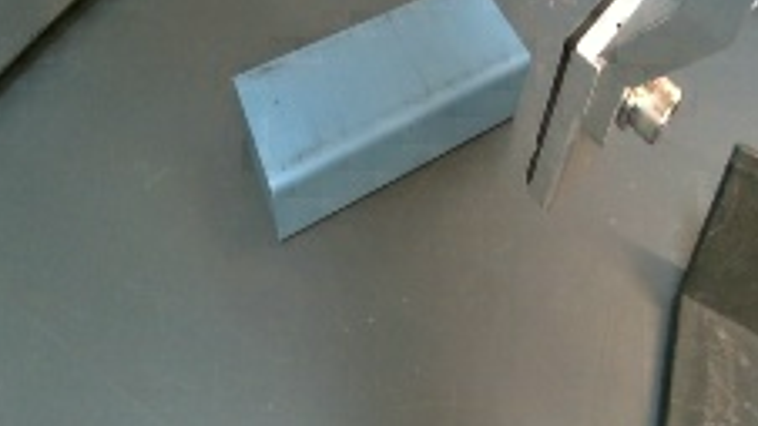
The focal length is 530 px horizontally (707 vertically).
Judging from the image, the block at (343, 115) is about 0.099 meters long.
